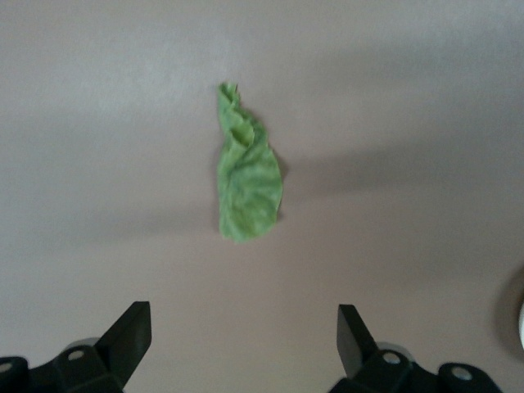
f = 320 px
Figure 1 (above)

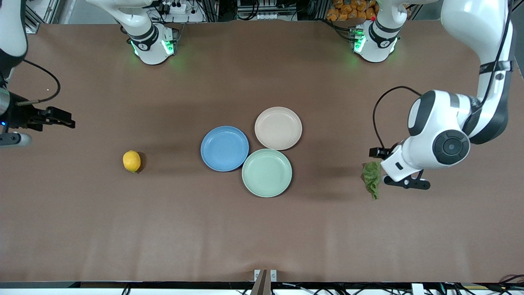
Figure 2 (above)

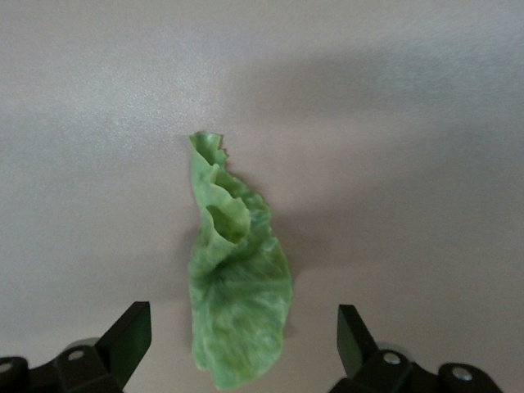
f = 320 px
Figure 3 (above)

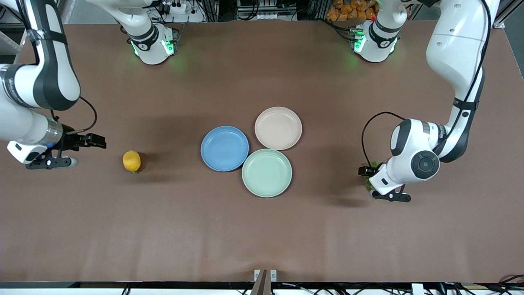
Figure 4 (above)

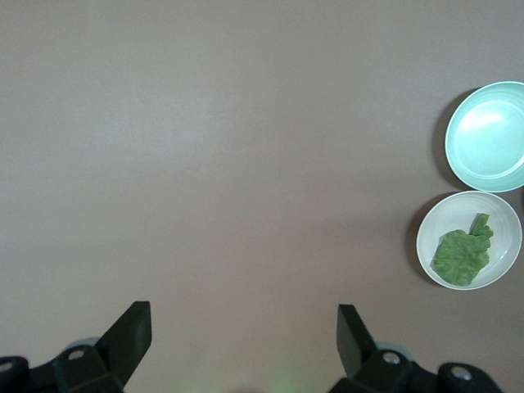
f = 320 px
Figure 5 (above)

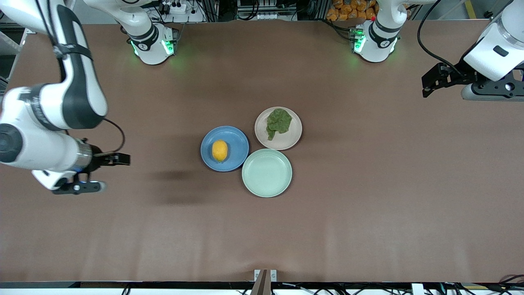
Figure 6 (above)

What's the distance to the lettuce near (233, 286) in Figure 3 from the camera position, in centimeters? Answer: 20.0 centimeters.
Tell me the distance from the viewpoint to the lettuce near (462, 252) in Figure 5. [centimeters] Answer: 62.0 centimeters.
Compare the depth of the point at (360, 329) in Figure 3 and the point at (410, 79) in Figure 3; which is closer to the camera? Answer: The point at (360, 329) in Figure 3.
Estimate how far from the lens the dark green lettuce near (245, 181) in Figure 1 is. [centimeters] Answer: 31.9 centimeters.
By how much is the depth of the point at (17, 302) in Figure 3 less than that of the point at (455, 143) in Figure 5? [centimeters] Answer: 37.1 centimeters.
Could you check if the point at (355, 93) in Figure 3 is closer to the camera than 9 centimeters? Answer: Nope.
